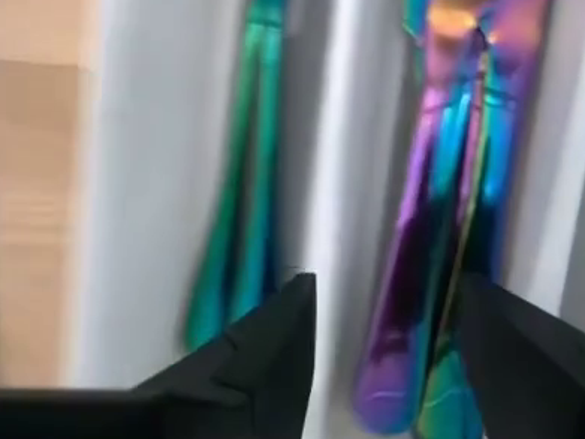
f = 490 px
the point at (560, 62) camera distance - 132 millimetres
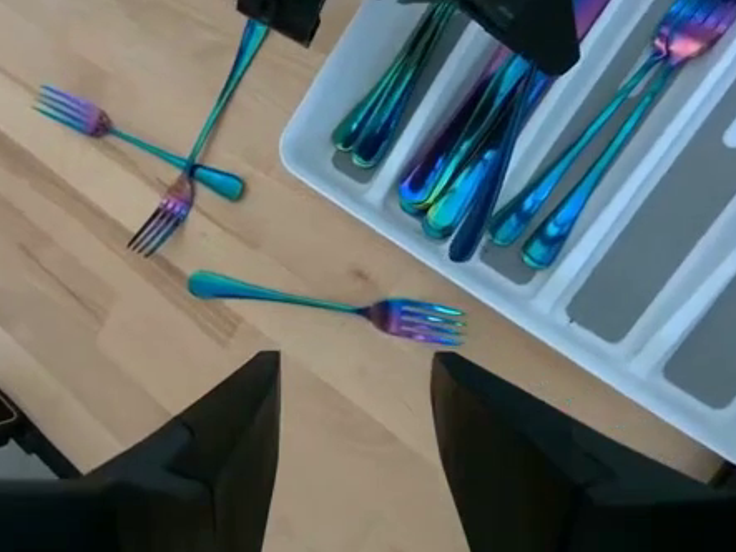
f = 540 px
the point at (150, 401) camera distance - 398 millimetres
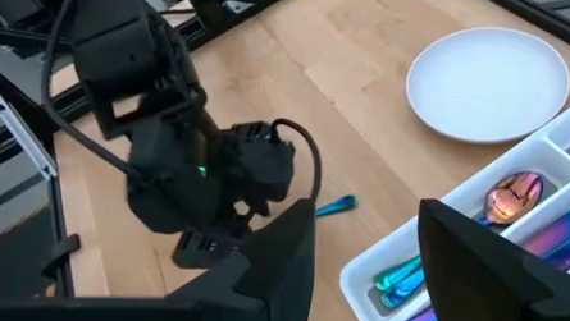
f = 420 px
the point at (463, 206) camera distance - 420 millimetres
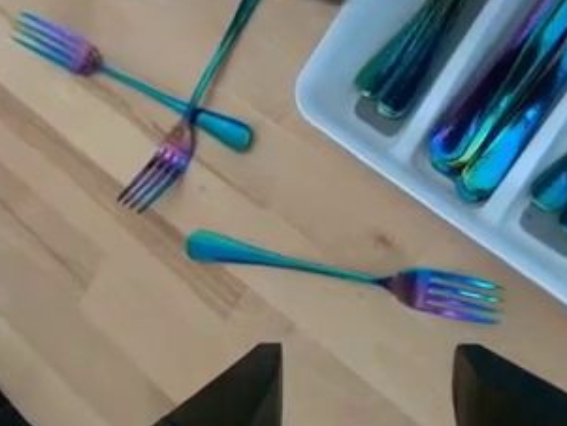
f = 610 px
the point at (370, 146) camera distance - 336 millimetres
